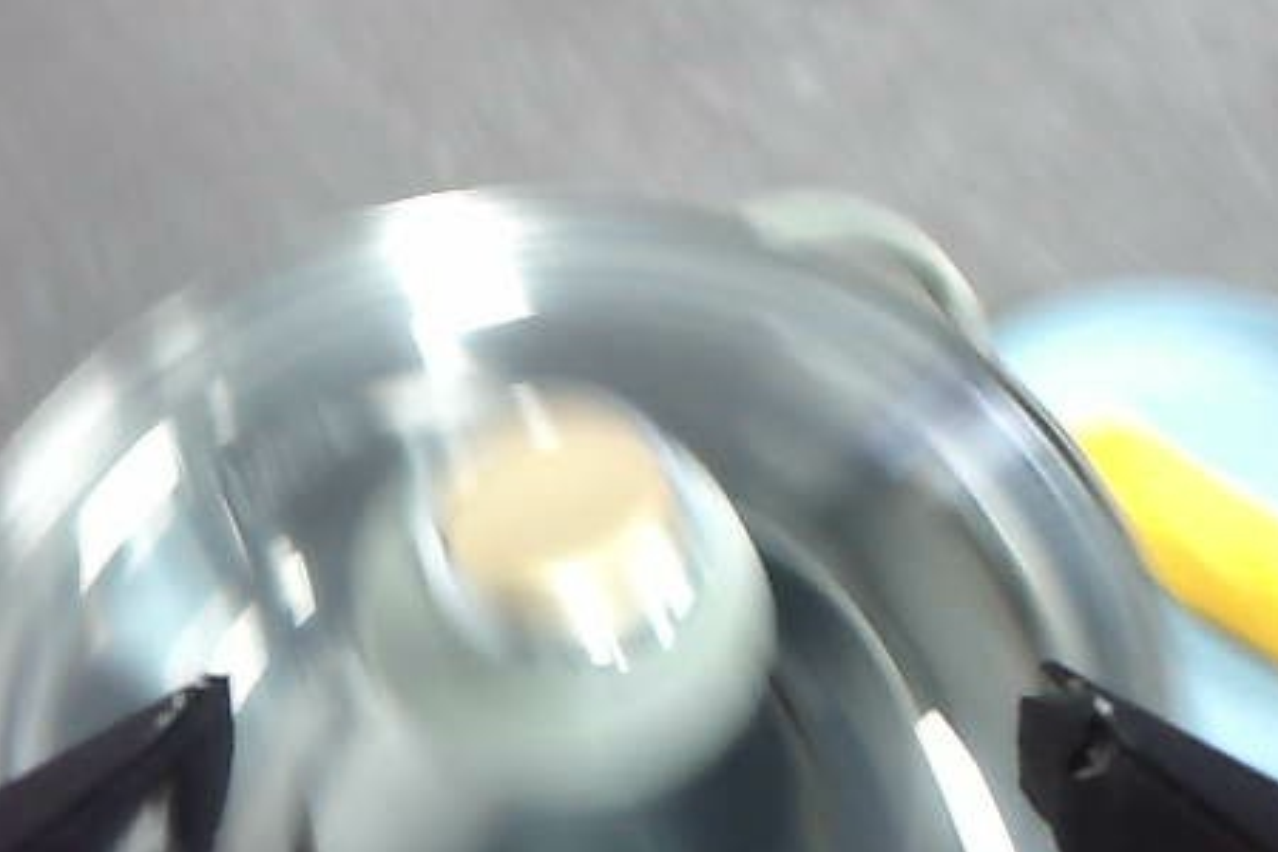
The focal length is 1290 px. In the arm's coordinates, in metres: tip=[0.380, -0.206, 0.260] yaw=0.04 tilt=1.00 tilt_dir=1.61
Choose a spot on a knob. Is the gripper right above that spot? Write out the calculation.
Knob: pixel (558, 549)
Going straight down, the gripper lands: below the picture
Error right in the picture ≈ -0.013 m
Error up in the picture ≈ 0.054 m
Picture right, in the arm's axes = (cos(yaw), sin(yaw)) = (cos(0.04), sin(0.04)) = (0.999, 0.040)
Picture up, in the arm's axes = (-sin(yaw), cos(yaw)) = (-0.040, 0.999)
Move = error right × picture right + error up × picture up = -0.013 × (0.999, 0.040) + 0.054 × (-0.040, 0.999) = (-0.015, 0.053) m
Goal = tip + move = (0.380, -0.206) + (-0.015, 0.053) = (0.365, -0.153) m
Distance to move = √((-0.015)² + 0.053²) = 0.055 m
Lined up (within 0.02 m)? 0.055 ≥ 0.02, so no
